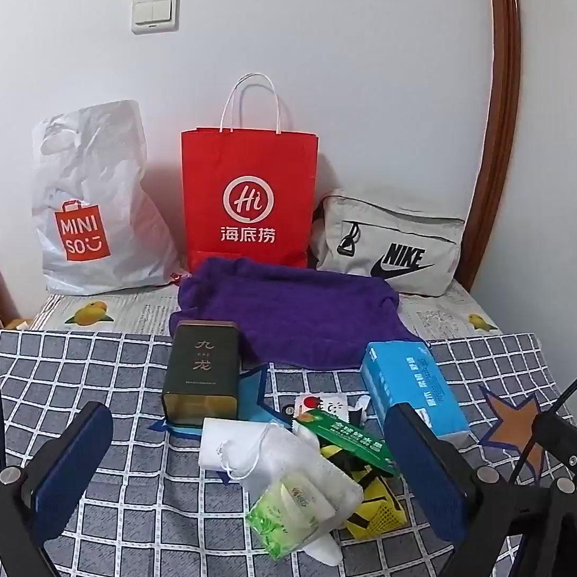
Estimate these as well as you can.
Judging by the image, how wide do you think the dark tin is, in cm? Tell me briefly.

7.8 cm wide.

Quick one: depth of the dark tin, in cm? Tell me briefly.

Roughly 34.5 cm from the viewpoint.

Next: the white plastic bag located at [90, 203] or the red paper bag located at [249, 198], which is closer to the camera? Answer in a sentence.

The white plastic bag is in front.

